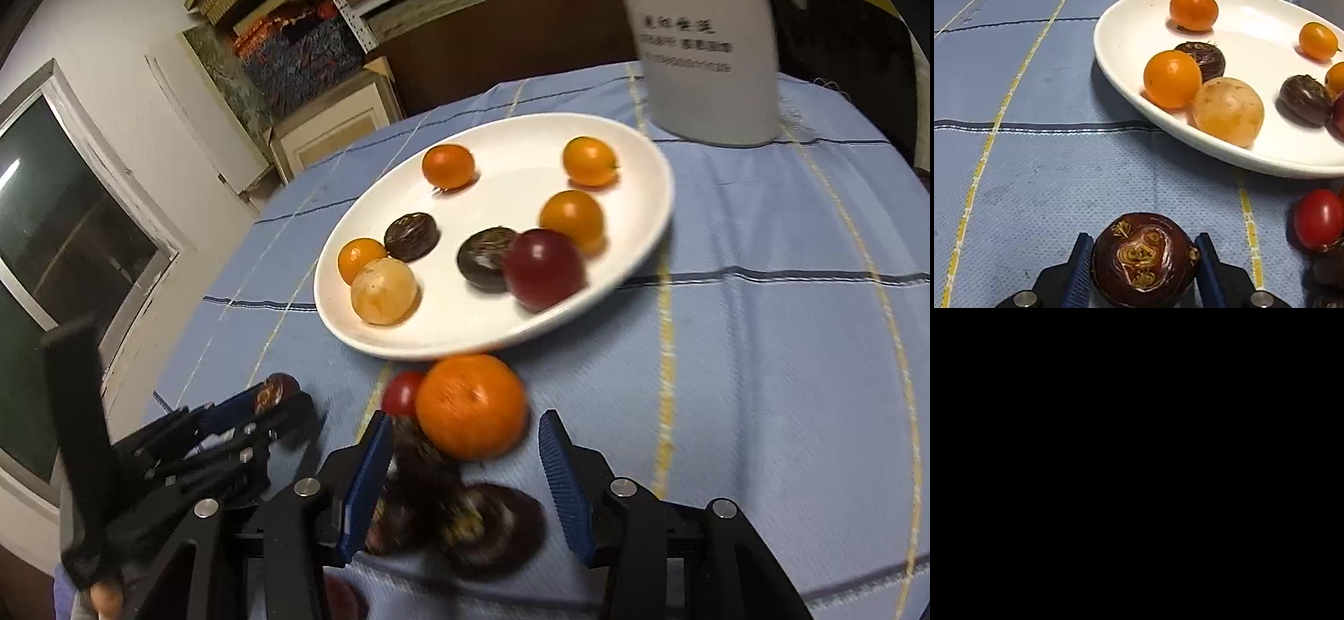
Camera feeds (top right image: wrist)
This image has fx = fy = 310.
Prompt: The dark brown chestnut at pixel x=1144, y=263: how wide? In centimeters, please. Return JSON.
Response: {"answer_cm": 3.9}

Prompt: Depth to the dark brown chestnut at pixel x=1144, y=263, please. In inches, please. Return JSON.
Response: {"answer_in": 4.1}

